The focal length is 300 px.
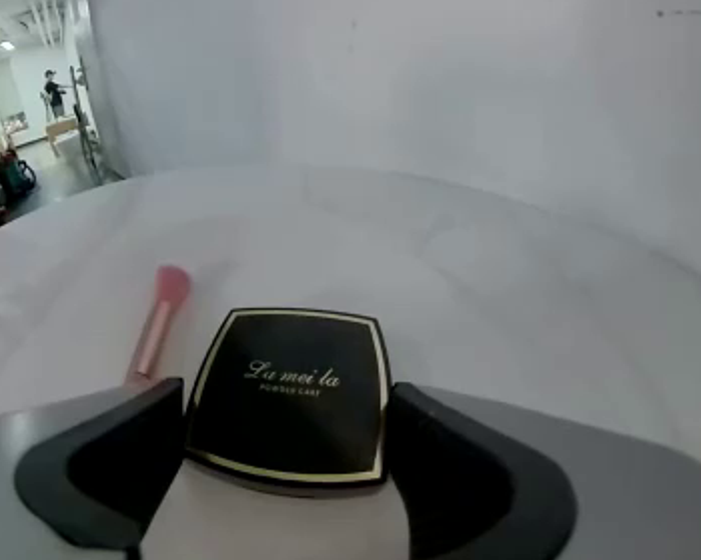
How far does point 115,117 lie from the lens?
143.9 centimetres

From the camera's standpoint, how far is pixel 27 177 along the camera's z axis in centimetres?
197.9

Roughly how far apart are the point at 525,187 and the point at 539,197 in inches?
0.62

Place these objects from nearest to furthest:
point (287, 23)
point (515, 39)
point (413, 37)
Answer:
point (515, 39)
point (413, 37)
point (287, 23)

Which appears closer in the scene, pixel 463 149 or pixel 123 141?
pixel 463 149

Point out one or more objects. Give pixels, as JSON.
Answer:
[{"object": "worktop", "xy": [545, 279]}]

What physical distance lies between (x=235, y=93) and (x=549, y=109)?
535mm

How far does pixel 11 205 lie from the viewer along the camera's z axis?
1699 millimetres

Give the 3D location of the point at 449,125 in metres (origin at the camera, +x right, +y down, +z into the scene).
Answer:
(0.105, -0.153, 0.283)

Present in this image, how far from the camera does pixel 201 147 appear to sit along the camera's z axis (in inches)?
28.22

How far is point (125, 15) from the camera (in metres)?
0.696

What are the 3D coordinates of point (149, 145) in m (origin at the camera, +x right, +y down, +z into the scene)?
(-0.910, -0.617, 1.102)

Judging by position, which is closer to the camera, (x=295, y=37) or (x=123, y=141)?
(x=295, y=37)

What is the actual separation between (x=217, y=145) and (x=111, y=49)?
1.241m

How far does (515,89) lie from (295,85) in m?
0.308

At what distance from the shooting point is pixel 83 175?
7.899ft

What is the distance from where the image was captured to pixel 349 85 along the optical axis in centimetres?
33.3

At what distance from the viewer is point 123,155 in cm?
172.9
